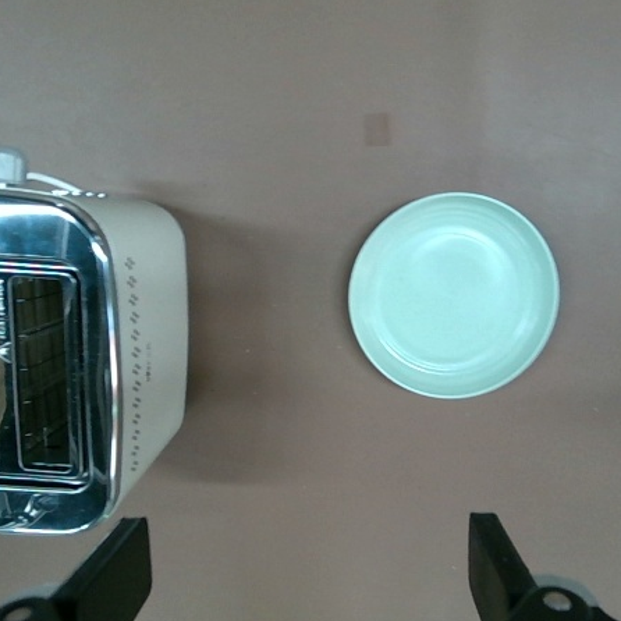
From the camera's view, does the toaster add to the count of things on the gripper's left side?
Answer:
yes
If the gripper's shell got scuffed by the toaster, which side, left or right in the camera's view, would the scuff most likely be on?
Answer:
left
